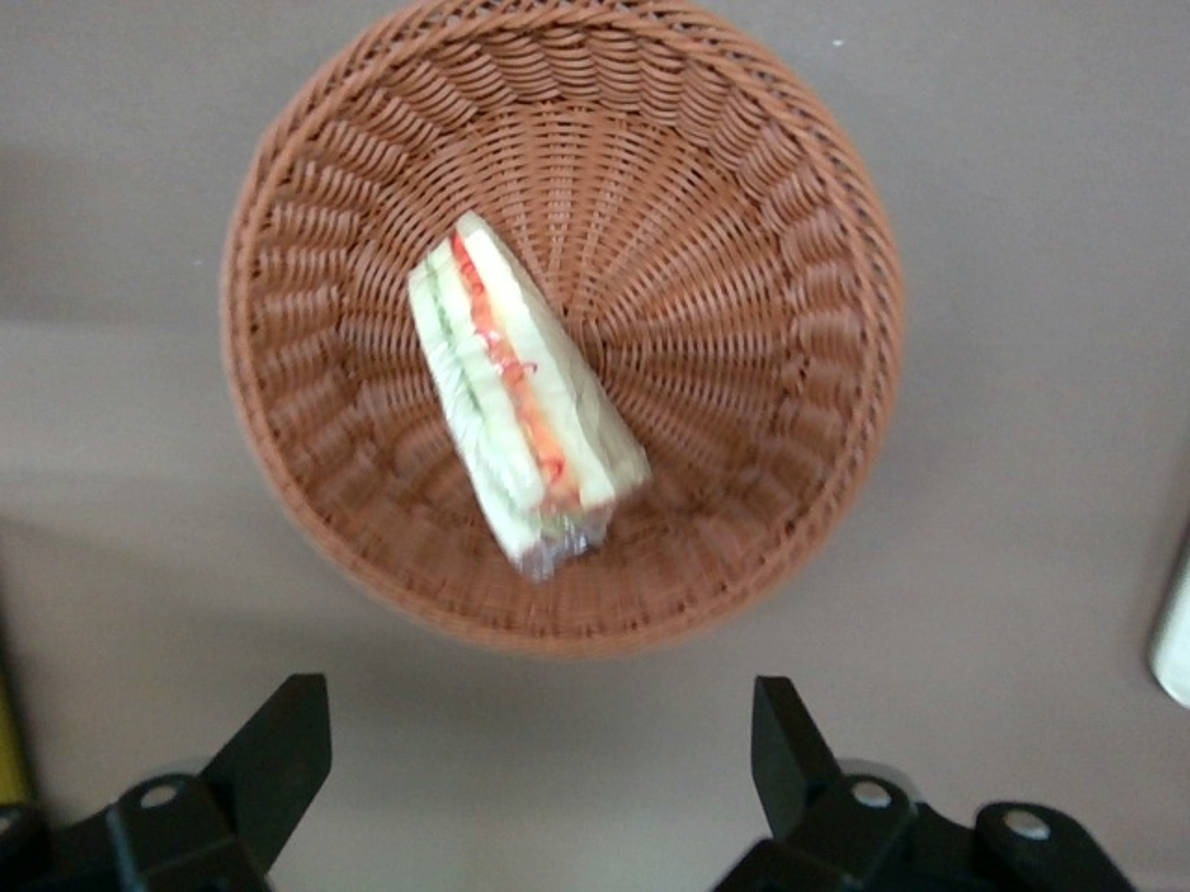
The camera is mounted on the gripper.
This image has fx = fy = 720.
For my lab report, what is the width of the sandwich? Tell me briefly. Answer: The sandwich: about 61 millimetres.
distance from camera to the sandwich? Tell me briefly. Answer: Roughly 262 millimetres.
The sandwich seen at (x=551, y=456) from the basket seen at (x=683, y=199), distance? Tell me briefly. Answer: They're about 147 millimetres apart.
